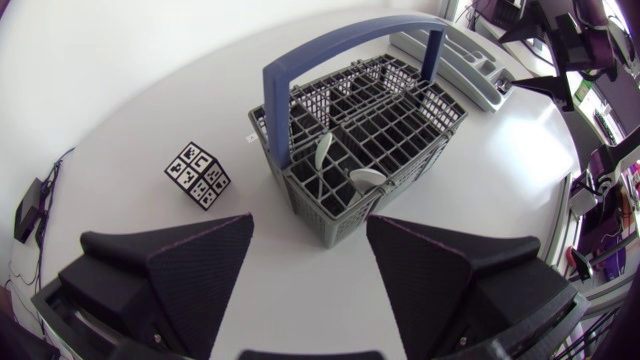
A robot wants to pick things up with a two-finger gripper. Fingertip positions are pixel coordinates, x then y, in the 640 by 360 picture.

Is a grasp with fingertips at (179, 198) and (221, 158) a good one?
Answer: Yes

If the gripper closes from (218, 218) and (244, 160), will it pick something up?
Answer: No

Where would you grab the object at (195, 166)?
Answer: [[184, 204], [212, 152]]

